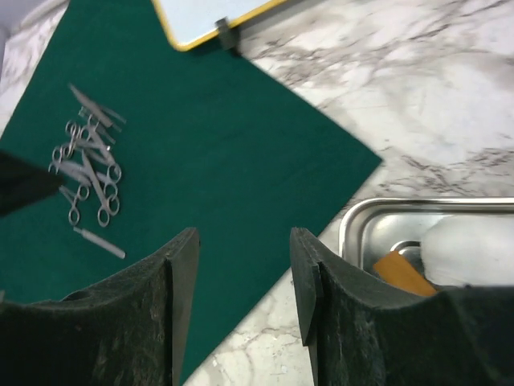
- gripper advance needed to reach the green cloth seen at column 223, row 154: 18.6 cm
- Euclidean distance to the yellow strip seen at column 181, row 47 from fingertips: 31.3 cm
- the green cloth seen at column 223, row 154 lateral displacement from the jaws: 3.0 cm left
